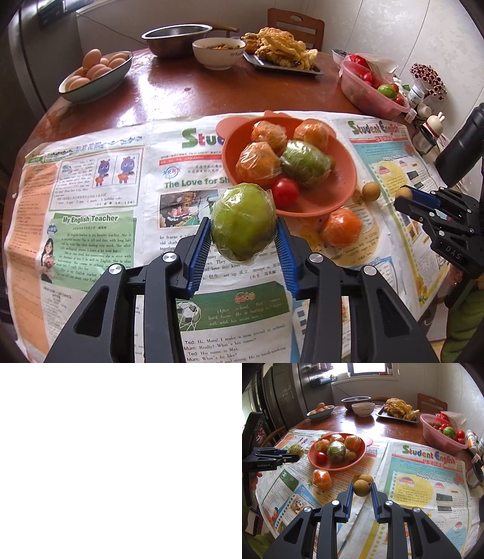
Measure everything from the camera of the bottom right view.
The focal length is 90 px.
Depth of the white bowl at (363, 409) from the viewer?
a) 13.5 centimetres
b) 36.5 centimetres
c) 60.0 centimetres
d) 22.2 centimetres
b
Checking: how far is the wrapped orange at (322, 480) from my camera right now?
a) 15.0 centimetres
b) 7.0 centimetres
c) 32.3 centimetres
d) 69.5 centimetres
a
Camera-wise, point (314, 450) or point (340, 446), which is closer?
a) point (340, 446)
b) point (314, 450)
a
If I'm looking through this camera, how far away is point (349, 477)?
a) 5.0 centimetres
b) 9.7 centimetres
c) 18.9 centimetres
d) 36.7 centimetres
c
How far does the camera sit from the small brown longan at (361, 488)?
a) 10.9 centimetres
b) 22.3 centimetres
a
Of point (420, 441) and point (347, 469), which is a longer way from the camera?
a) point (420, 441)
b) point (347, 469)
a
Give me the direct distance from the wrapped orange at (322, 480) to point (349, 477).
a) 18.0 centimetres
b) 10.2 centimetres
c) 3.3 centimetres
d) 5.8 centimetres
d
